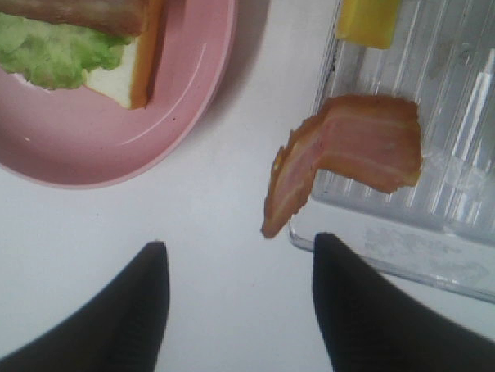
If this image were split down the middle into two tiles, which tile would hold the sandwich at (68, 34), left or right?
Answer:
left
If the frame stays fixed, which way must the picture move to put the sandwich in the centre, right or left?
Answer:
right
